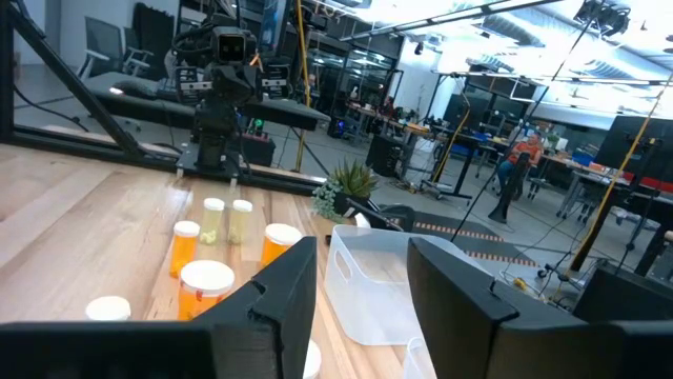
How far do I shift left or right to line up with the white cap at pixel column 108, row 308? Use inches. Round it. left 7 inches
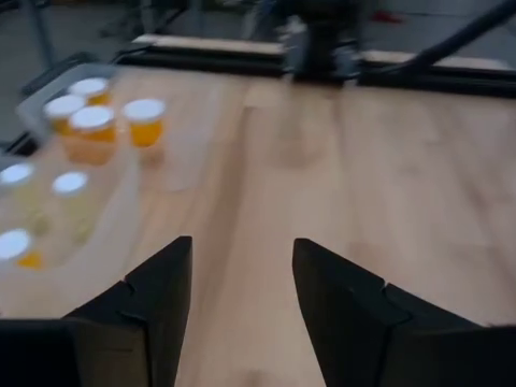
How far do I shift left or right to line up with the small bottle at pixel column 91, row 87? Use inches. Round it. left 6 inches
